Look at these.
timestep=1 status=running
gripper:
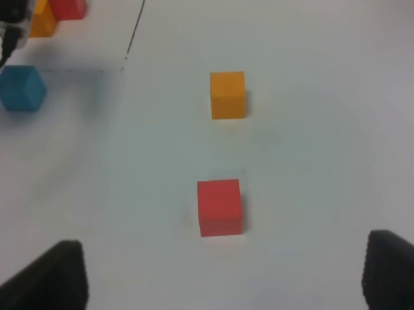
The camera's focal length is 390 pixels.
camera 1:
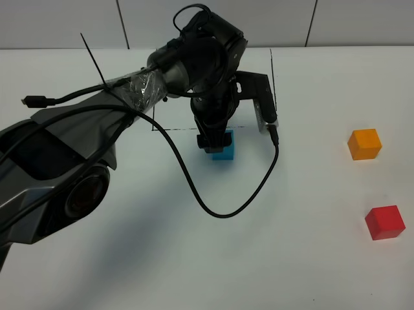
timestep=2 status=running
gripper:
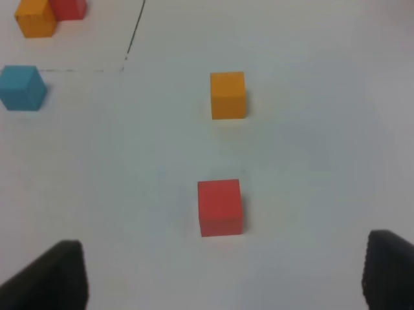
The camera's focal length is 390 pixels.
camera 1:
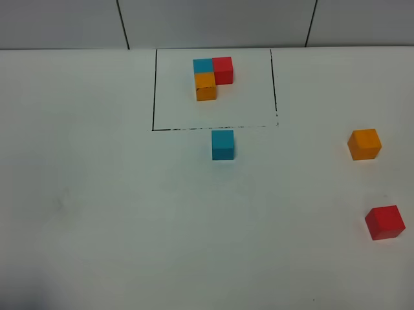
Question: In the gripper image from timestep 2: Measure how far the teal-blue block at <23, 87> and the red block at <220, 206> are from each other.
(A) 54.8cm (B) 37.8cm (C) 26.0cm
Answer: (C) 26.0cm

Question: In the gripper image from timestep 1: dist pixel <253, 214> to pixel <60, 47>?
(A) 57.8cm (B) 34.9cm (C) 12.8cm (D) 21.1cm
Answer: (B) 34.9cm

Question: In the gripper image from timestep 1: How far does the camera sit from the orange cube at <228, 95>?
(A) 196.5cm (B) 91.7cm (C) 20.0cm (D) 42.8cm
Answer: (D) 42.8cm

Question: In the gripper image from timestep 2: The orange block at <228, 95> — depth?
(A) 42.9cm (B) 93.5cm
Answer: (A) 42.9cm

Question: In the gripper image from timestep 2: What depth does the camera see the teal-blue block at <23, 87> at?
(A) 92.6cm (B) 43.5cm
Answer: (B) 43.5cm

